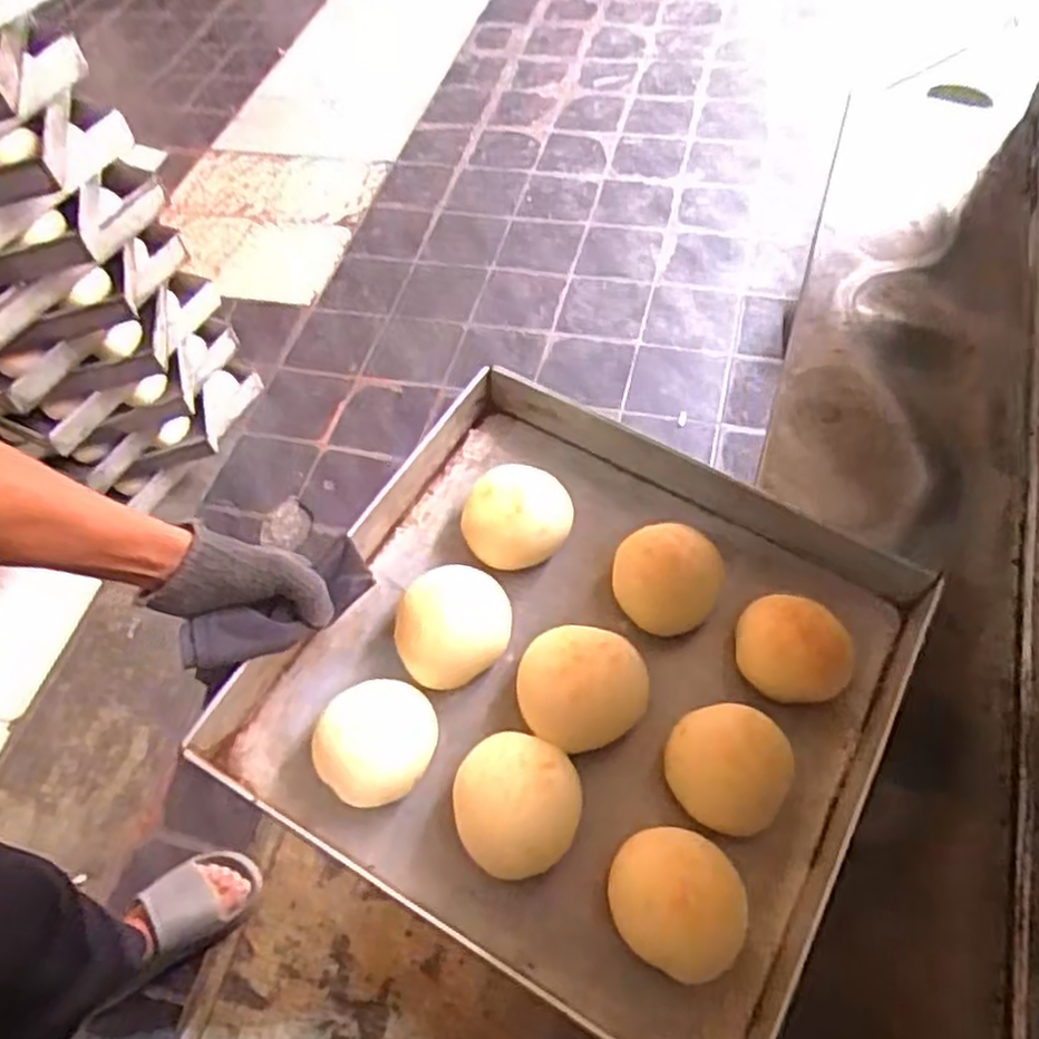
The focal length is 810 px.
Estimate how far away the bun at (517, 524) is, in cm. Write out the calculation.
Opposite edges: (459, 518), (574, 518)
Real span ≈ 10.7 cm
Span in pixels = 574 - 459 = 115 px
Distance from the camera = focal length * real span / span in pixels = 810 * 10.7 / 115 = 75.4 cm
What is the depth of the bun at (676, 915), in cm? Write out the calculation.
Opposite edges: (680, 827), (681, 984)
Real span ≈ 11.3 cm
Span in pixels = sqrt((681 - 680)^2 + (984 - 827)^2) = 157 px
Distance from the camera = focal length * real span / span in pixels = 810 * 11.3 / 157 = 58.3 cm
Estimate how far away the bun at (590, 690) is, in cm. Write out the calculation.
Opposite edges: (516, 689), (649, 689)
Real span ≈ 10.9 cm
Span in pixels = 649 - 516 = 133 px
Distance from the camera = focal length * real span / span in pixels = 810 * 10.9 / 133 = 66.4 cm
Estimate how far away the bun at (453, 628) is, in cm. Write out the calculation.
Opposite edges: (452, 564), (452, 690)
Real span ≈ 10.8 cm
Span in pixels = 690 - 564 = 126 px
Distance from the camera = focal length * real span / span in pixels = 810 * 10.8 / 126 = 69.4 cm
